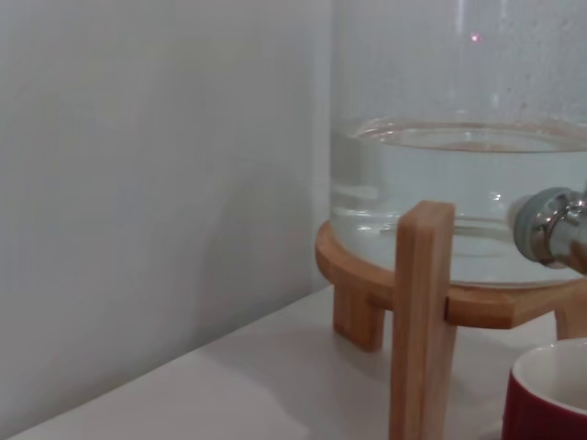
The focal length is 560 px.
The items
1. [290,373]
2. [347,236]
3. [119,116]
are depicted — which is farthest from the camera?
[290,373]

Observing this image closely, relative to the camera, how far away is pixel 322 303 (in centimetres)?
44.6

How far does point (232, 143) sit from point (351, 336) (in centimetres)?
15.7

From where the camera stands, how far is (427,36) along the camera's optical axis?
0.25 metres

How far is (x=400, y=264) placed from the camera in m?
0.21

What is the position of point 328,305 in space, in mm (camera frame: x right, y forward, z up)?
(33, 444, -66)

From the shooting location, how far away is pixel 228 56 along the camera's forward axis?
359 mm

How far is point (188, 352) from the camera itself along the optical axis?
0.39 meters

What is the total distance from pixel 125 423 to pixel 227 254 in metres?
0.13

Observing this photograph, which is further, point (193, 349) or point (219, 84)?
point (193, 349)

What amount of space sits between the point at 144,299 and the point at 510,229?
22.4cm

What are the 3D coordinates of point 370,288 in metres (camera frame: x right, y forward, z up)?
(0.037, 0.248, -0.029)

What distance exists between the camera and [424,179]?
0.24m

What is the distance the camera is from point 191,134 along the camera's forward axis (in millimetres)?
352

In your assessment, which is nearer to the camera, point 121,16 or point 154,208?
point 121,16

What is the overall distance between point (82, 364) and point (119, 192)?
105 mm

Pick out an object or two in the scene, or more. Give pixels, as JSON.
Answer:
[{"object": "water-filled glass dispenser jar", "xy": [459, 183]}]

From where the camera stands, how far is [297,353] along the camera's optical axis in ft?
1.24
